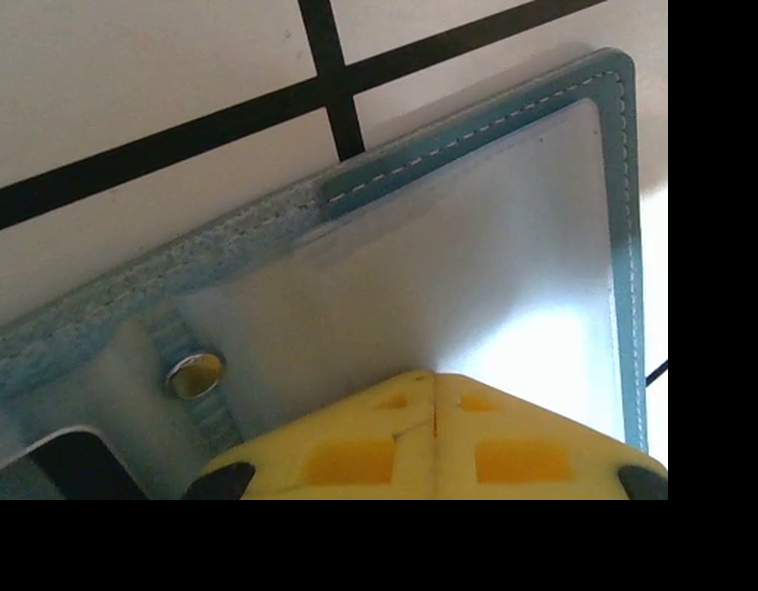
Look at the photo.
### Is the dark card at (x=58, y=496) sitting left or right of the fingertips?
left

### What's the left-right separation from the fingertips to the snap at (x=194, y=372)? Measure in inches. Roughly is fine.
1 in to the left

